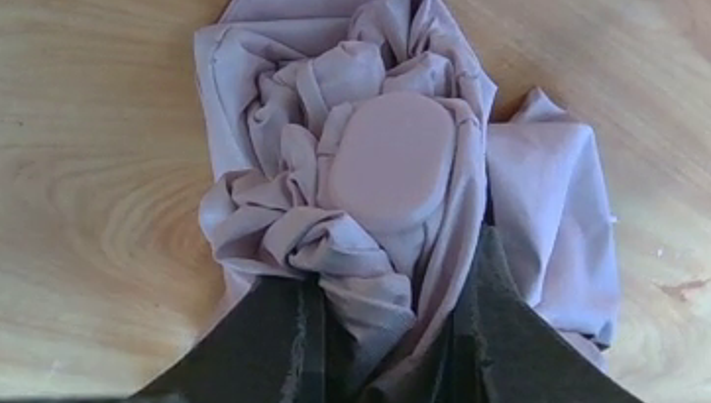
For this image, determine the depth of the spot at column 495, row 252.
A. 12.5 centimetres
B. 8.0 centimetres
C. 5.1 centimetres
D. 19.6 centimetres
A
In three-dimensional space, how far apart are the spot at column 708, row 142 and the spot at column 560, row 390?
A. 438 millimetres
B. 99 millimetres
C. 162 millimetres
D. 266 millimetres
C
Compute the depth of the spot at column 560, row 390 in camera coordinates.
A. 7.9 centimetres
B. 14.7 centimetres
A
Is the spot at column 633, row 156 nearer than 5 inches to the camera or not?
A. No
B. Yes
A
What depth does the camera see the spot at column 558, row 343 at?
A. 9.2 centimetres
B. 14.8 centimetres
A
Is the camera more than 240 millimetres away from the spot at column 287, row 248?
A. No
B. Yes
A
